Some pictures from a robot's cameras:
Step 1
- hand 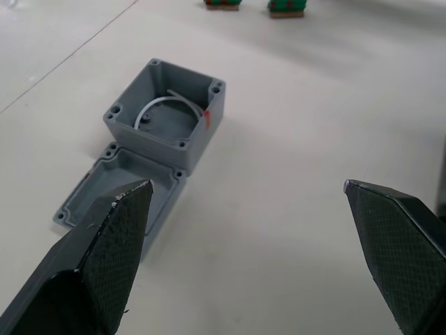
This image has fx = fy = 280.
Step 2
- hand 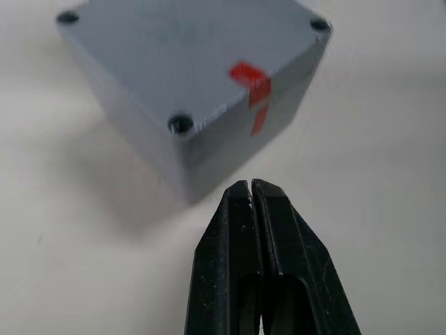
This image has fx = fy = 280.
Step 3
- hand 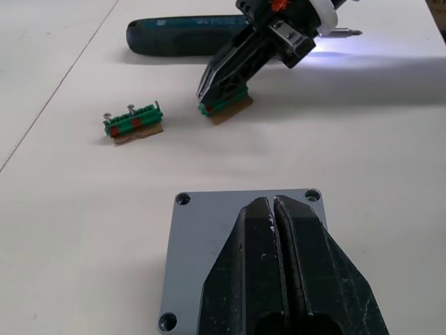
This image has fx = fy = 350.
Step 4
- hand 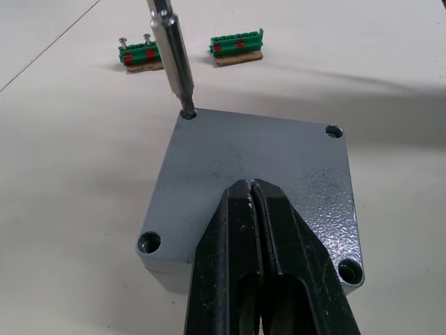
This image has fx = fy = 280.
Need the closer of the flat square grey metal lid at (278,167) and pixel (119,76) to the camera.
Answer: flat square grey metal lid at (278,167)
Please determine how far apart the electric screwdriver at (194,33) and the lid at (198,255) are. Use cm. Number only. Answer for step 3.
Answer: 24.3
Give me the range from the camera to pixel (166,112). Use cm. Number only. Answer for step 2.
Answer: 8.2
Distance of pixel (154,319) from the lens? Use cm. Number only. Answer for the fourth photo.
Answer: 12.9
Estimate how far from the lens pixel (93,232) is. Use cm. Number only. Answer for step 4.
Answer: 15.5
